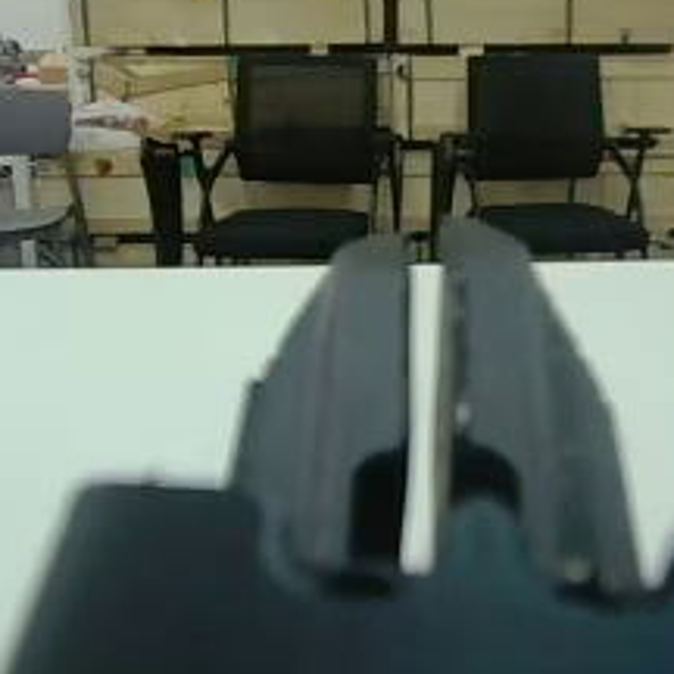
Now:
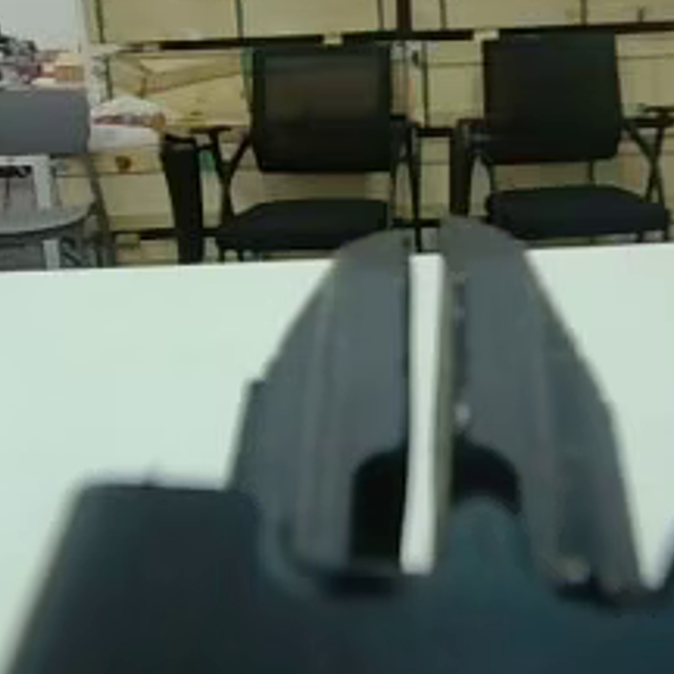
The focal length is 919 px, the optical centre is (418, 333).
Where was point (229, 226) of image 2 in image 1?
[209, 232]
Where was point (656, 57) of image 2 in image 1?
[639, 79]
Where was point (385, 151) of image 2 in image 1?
[367, 162]
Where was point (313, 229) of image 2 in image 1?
[293, 237]
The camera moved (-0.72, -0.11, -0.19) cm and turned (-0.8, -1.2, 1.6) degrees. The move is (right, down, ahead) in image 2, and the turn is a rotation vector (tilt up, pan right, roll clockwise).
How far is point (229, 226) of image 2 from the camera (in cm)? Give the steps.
Match in image 1: (209, 232)
Lens distortion: small
Corrected for the turn = (209, 232) rotated by (0.8, 1.2, -1.6) degrees = (226, 225)
Disparity in x = 226 − 229 = -3 px, too small to triangulate
Depth by eye ≈ 267.1 cm
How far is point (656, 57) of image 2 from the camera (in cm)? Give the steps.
Match in image 1: (639, 79)
Lens distortion: small
Corrected for the turn = (639, 79) rotated by (0.8, 1.2, -1.6) degrees = (653, 57)
Disparity in x = 653 − 656 = -3 px, too small to triangulate
Depth by eye ≈ 283.0 cm
